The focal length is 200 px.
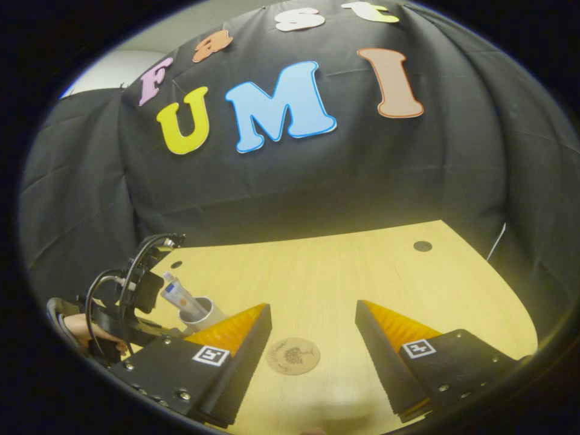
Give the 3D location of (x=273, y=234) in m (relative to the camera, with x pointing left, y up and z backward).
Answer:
(0.063, -0.073, -0.723)

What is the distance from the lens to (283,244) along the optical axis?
65.8 centimetres

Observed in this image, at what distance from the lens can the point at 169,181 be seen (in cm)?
76.5

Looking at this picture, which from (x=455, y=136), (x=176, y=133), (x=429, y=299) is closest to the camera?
(x=429, y=299)

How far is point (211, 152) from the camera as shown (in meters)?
0.666

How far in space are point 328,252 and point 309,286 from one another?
15.2cm

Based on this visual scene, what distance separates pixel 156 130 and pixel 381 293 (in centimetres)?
111.3

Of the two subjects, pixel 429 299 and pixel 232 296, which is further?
pixel 232 296

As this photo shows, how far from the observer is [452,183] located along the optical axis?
42.5 cm

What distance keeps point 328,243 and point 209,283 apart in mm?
391

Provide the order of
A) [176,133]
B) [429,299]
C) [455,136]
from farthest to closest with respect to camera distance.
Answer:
[176,133] > [455,136] > [429,299]

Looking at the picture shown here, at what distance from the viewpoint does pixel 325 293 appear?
0.378m

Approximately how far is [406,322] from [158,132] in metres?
1.071

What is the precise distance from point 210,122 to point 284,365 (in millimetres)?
832

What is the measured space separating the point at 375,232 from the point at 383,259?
0.156m

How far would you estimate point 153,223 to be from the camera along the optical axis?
89.6 centimetres

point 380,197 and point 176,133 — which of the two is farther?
point 176,133

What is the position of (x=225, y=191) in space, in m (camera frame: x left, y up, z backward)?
(0.247, 0.114, -0.710)

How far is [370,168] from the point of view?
50.7cm

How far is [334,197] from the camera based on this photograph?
1.911 ft

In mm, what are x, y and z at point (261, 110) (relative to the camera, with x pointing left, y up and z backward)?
(101, 392, -540)

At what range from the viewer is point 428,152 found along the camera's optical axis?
427 millimetres
